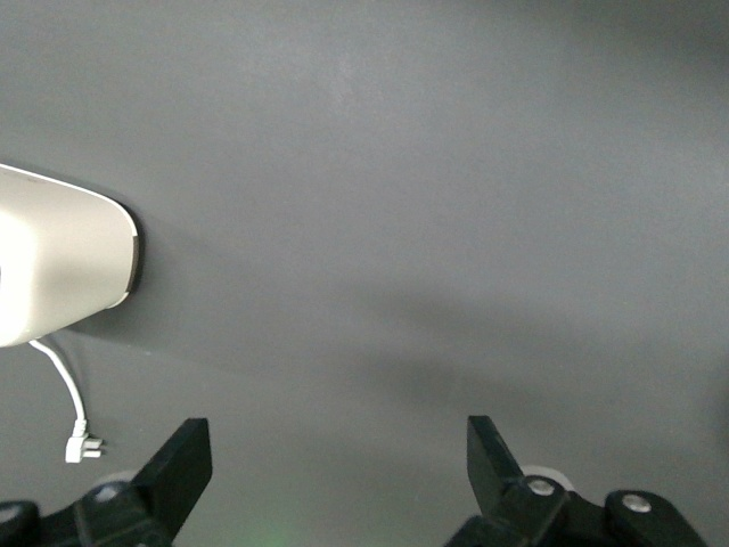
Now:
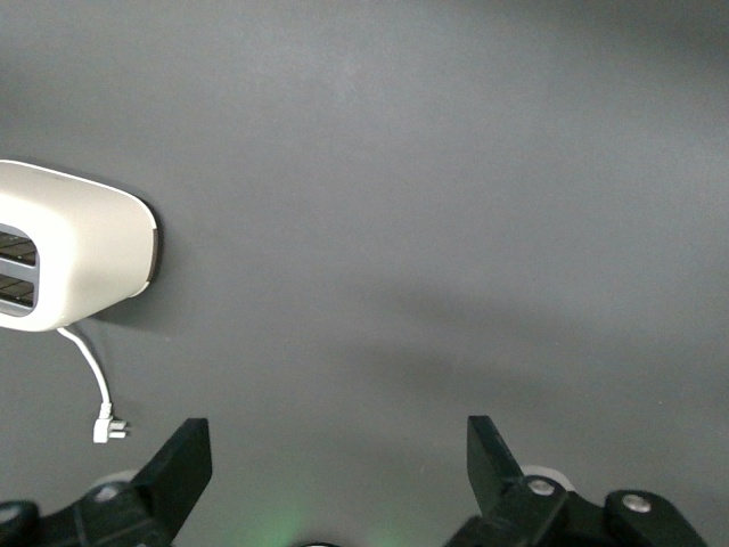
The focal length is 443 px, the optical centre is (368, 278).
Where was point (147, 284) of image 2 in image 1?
[126, 294]
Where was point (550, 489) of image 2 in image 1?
on the gripper
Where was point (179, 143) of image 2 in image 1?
[164, 145]
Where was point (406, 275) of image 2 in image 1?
[403, 289]
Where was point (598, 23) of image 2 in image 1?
[611, 27]
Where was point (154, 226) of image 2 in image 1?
[134, 233]
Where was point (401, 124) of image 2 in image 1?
[401, 130]
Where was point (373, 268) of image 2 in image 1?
[368, 281]
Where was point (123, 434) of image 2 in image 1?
[98, 453]
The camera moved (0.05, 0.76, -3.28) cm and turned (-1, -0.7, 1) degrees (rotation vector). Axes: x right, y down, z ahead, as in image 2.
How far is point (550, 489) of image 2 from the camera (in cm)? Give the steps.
Same point in image 1: it moves with the camera, so can't triangulate
Depth by eye ≈ 10.3 cm
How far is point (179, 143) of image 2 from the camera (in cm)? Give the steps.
Same point in image 1: (164, 145)
Lens distortion: small
With the camera's turn undone = (164, 145) rotated by (1, 0.7, -1) degrees = (167, 141)
Parallax in x = 167 - 179 = -12 px
Pixels from centre = 167 - 368 = -201 px
Depth = (focal length × move right - pixels from centre × move ahead) / parallax = (443 × 0.05 - (-201) × (-3.28)) / (-12) = (22.15 - 659.28) / (-12) = -637.13 / (-12) = 53.1 cm
